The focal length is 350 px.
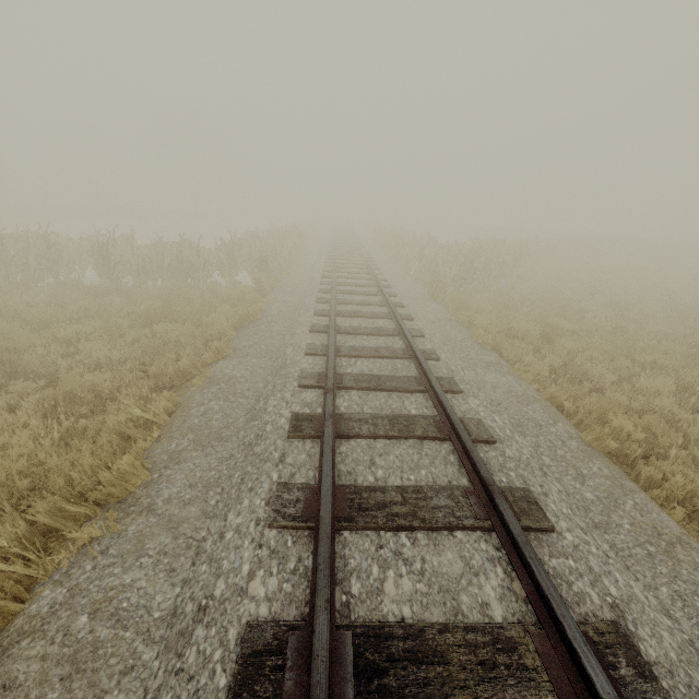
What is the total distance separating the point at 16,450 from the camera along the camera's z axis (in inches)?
144

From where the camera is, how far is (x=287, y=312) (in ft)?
30.3

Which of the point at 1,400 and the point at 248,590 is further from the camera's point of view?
the point at 1,400

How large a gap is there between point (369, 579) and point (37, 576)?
2.60m

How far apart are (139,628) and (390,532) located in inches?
74.7

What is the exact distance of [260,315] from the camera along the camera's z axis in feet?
30.0

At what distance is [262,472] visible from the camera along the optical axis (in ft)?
11.7

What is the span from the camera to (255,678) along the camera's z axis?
197 cm

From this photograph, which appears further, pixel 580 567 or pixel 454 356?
pixel 454 356

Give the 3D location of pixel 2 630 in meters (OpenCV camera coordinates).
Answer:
(-2.48, 2.01, 2.50)

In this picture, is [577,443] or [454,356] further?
[454,356]

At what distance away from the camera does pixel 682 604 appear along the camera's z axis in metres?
2.71

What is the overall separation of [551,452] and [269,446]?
3.46 metres

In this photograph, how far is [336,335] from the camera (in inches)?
291

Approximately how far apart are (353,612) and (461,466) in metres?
1.93

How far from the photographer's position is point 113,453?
4.59 metres

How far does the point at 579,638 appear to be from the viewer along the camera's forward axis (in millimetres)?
2100

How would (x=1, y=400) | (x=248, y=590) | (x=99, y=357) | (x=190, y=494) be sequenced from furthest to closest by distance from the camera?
(x=99, y=357) → (x=1, y=400) → (x=190, y=494) → (x=248, y=590)

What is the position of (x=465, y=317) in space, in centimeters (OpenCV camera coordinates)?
(315, -87, 946)

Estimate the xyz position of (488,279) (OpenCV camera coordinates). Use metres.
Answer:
(6.09, -3.08, 15.29)

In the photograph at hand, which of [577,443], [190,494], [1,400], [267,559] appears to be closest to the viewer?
[267,559]

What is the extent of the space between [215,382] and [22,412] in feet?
8.74

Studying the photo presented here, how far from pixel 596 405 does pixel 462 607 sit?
456 centimetres
